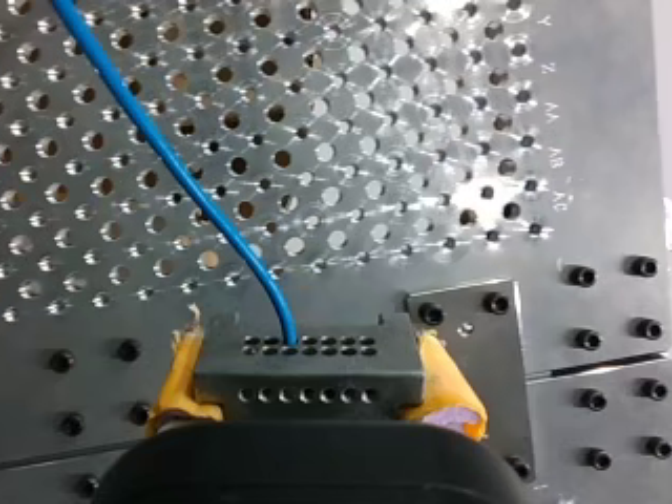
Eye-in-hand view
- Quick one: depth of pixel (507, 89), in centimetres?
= 29.0
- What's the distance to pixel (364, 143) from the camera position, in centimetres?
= 28.8
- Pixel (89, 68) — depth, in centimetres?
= 26.9
